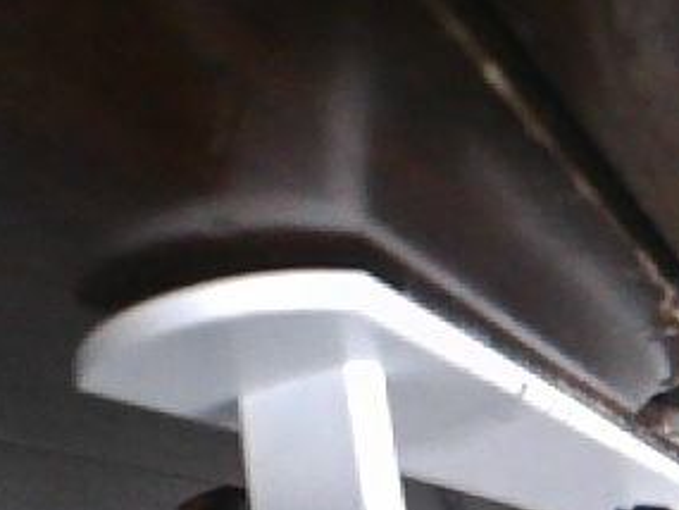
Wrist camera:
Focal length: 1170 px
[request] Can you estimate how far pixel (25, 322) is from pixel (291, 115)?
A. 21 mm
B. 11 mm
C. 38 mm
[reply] C
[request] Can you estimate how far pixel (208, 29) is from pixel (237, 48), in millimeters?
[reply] 3 mm.
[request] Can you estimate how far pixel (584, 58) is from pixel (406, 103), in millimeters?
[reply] 13 mm.
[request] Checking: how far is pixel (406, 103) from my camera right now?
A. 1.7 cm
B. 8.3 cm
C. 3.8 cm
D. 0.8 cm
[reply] B
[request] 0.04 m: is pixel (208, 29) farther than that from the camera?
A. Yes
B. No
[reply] A
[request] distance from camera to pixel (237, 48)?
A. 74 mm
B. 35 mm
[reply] A
